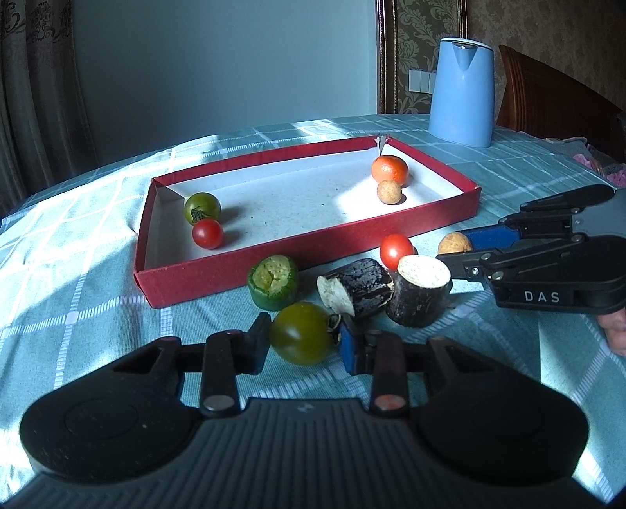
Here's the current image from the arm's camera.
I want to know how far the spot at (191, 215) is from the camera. The camera is 24.7cm from the spot at (191, 215).
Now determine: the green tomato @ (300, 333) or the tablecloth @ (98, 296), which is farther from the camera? the tablecloth
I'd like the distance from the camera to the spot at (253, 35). The camera is 86.8cm from the spot at (253, 35).
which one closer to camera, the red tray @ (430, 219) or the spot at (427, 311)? The spot at (427, 311) is closer to the camera.
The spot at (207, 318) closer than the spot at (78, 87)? yep
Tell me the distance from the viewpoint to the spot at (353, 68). 97.7cm or so.
